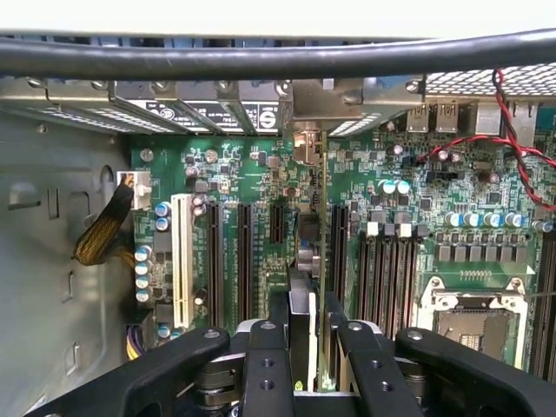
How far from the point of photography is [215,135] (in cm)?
22.3

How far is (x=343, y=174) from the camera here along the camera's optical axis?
0.734 feet

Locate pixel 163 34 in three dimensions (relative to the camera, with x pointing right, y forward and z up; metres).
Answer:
(-0.023, 0.070, 0.037)

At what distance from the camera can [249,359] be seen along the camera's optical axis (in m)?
0.090

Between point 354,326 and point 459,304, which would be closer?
point 354,326

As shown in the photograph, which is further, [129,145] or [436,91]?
[129,145]

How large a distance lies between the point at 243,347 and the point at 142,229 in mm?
149

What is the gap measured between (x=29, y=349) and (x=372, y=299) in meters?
0.191

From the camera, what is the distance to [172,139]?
22.2 centimetres

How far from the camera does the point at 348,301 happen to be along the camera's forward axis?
0.232 m

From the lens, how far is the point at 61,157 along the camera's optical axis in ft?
0.535

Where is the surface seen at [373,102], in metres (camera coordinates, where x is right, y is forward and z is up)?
(0.031, 0.112, 0.036)

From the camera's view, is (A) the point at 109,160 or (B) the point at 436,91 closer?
(B) the point at 436,91

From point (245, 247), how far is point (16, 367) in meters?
0.128

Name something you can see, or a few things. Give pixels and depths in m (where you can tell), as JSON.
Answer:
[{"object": "gpu", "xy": [322, 225]}, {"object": "CPU socket", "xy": [473, 312], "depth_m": 0.231}, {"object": "red cable", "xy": [513, 139]}]

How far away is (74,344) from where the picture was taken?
0.178 meters

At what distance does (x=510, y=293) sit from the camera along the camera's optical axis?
0.749 ft

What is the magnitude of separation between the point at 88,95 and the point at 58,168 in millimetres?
68
